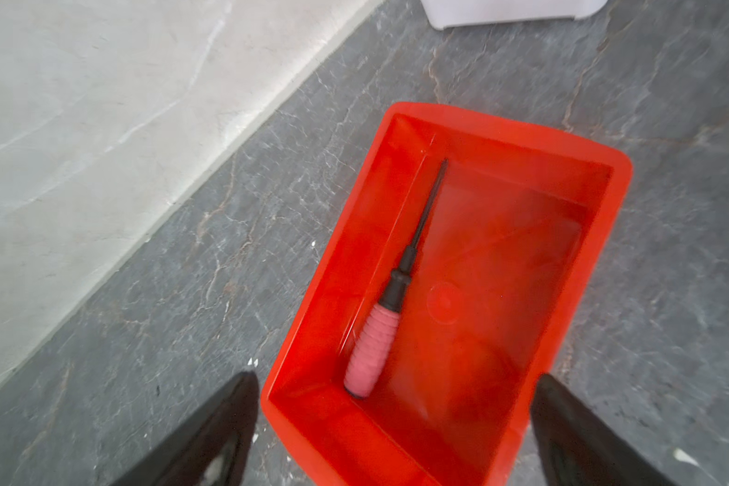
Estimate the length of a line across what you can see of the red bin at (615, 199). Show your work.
Actual size ≈ 13.2 cm
Edges: (322, 258), (556, 355)
Apparent size = √((556 − 322)² + (355 − 258)²) = 253 px
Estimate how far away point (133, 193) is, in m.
0.365
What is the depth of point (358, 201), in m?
0.198
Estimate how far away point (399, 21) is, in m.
0.304
